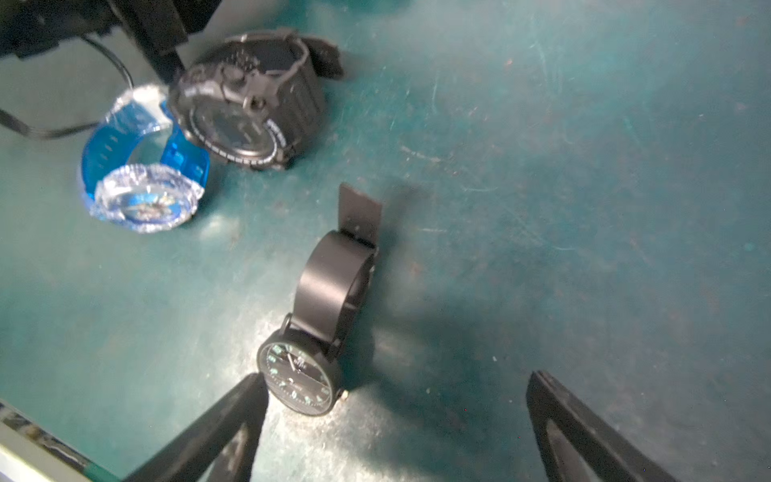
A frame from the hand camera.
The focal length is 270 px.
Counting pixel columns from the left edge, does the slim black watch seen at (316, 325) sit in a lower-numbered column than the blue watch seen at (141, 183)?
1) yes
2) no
2
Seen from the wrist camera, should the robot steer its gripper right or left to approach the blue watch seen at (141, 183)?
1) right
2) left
2
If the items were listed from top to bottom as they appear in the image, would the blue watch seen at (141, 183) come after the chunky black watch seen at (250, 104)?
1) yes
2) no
1
